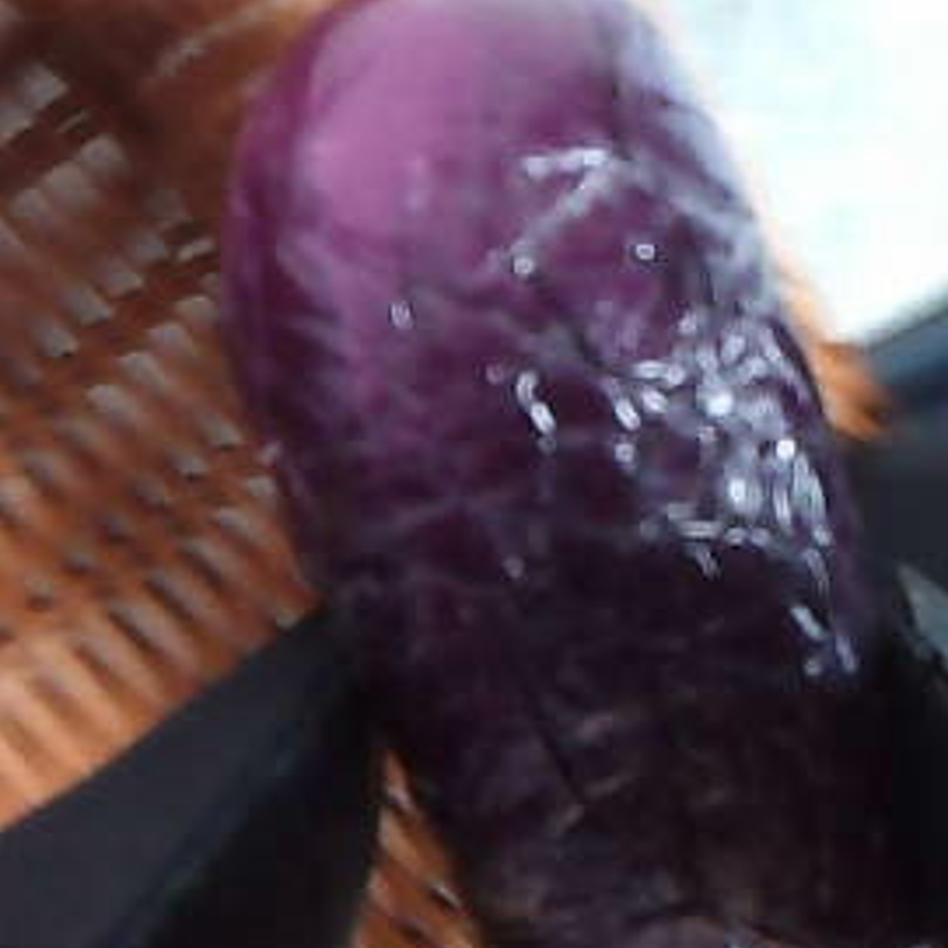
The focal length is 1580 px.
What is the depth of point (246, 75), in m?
0.221
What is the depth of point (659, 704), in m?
0.105
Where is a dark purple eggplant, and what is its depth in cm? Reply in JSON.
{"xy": [557, 512], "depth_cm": 10.2}
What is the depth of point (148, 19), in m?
0.225
